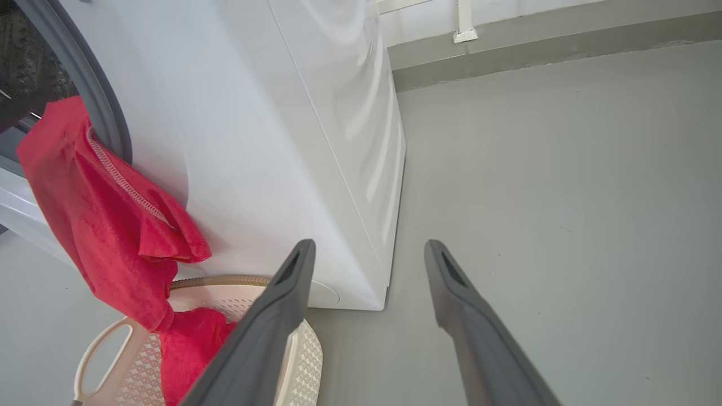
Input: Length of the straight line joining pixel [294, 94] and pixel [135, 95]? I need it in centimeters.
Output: Roughly 12.6 cm.
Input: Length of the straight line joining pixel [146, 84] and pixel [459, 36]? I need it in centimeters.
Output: Roughly 91.2 cm.
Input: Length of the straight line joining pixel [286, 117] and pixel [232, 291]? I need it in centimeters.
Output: Roughly 28.4 cm.
